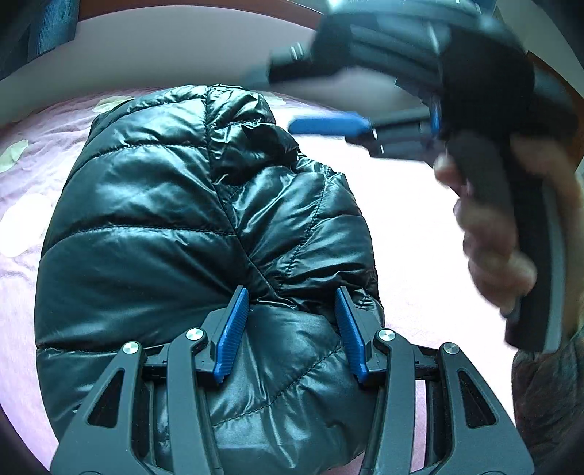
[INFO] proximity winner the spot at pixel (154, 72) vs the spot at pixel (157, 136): spot at pixel (157, 136)
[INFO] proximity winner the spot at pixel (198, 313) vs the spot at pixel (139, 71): spot at pixel (198, 313)
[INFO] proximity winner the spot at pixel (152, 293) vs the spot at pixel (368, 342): spot at pixel (368, 342)
